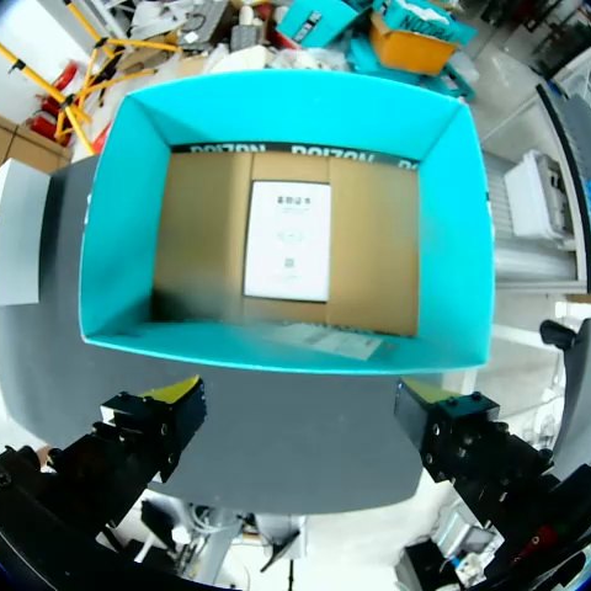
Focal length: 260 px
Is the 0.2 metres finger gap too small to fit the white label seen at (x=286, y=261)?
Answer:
No
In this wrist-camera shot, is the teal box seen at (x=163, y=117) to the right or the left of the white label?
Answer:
Left
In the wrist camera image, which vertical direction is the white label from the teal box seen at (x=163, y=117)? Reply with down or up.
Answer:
Down
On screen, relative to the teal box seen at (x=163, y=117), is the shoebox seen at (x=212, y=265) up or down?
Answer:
Down
